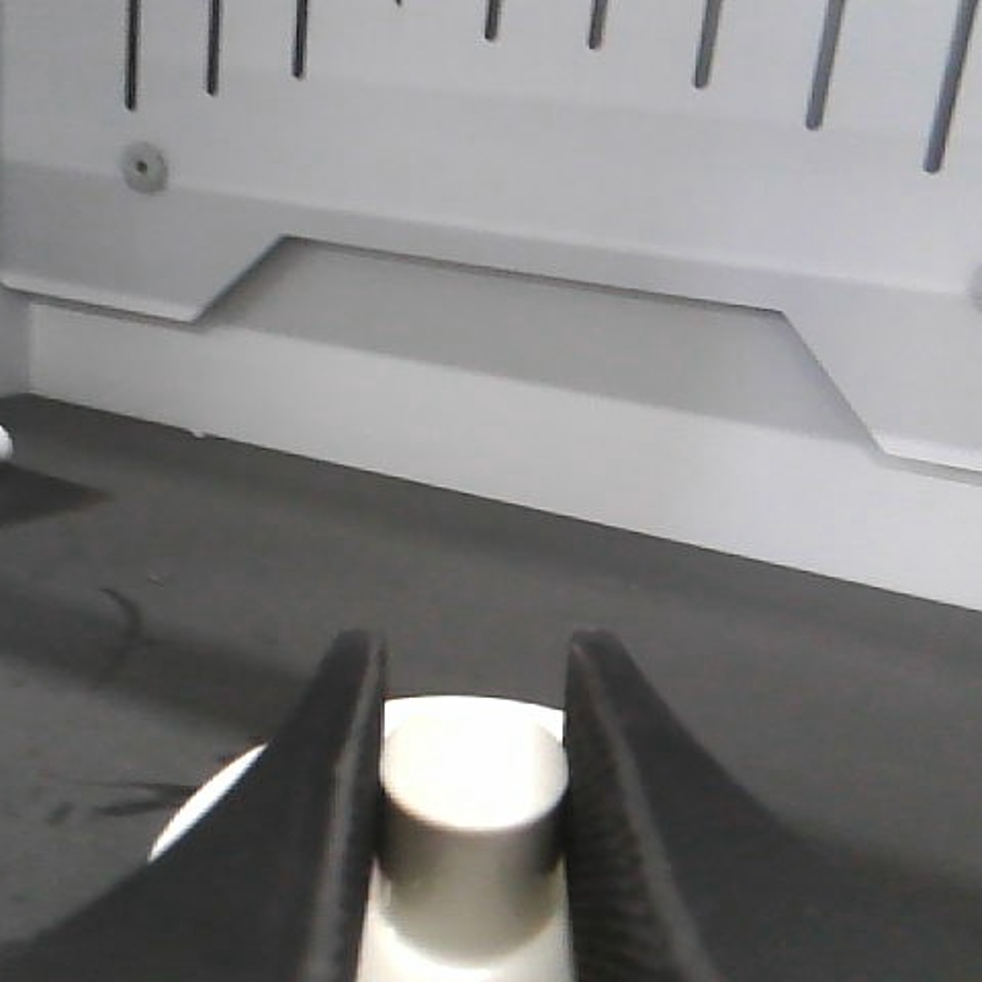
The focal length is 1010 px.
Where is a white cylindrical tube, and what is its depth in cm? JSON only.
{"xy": [471, 772], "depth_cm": 11.3}
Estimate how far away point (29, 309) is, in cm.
120.6
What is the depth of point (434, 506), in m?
1.00
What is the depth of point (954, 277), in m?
0.84
